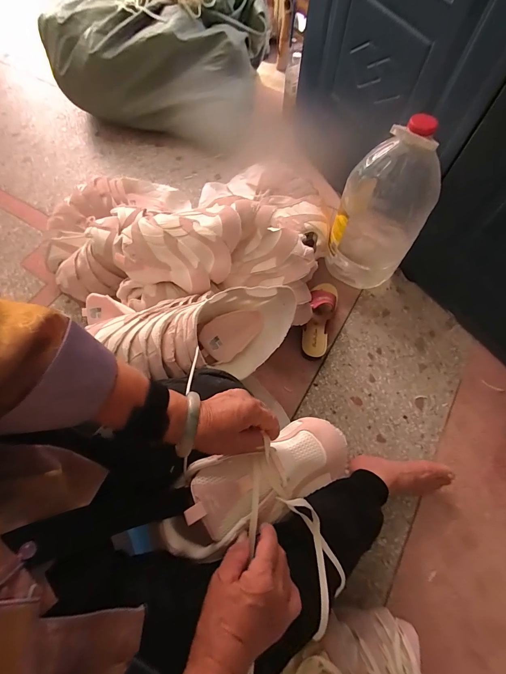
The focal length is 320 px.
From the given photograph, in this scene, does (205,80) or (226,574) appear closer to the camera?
(226,574)

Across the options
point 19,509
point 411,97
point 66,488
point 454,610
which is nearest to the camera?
point 19,509

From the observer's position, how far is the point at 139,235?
2.137ft

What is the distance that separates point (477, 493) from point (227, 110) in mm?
1380

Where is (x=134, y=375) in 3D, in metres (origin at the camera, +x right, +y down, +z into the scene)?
(-0.109, 0.035, 0.295)

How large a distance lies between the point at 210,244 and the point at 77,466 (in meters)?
0.483

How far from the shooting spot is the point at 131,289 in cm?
73.1

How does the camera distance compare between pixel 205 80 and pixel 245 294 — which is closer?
pixel 245 294

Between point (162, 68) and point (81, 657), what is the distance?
1.343 meters

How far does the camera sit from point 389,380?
812mm

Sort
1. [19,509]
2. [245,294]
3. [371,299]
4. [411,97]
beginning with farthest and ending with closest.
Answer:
[371,299] > [411,97] > [245,294] > [19,509]

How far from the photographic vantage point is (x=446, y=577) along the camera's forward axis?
645 millimetres

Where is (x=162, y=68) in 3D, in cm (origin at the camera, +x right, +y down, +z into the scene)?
(-28.4, -84.8, 100.7)

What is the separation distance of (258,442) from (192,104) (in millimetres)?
1206

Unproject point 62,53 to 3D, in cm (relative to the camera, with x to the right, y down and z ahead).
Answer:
(-59.5, -88.6, 99.9)

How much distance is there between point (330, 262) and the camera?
0.892 m

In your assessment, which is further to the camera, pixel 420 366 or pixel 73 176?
pixel 73 176

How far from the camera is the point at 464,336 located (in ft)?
2.870

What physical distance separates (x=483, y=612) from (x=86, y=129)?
1.779 meters

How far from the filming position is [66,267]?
2.610ft

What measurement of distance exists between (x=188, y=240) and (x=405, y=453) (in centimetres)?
68.1

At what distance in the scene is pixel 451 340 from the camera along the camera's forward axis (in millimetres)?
865

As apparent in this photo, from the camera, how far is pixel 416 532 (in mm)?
689
